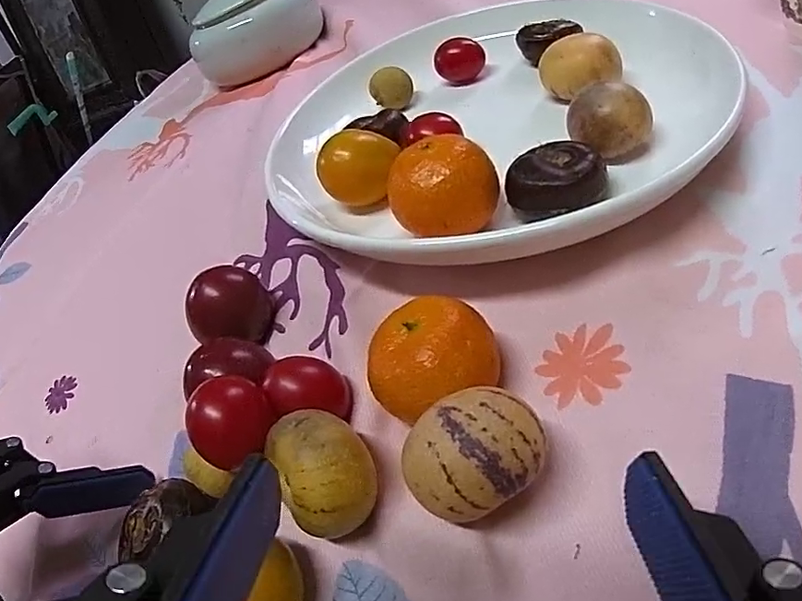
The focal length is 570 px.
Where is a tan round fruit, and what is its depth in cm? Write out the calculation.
Position in the image: (475, 447)
Opposite edges: (412, 494), (532, 409)
Span in pixels = sqrt((532 - 412)^2 + (494 - 409)^2) = 147 px
Real span: about 3.9 cm
Depth = focal length * real span / span in pixels = 570 * 3.9 / 147 = 15.1 cm
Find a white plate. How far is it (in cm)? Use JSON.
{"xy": [686, 68], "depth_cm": 27.1}
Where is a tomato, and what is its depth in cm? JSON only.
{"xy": [230, 418], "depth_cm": 17.0}
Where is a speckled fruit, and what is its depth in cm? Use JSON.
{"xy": [609, 114], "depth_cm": 23.0}
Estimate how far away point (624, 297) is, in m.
0.203
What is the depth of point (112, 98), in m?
1.304
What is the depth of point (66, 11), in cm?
111.2
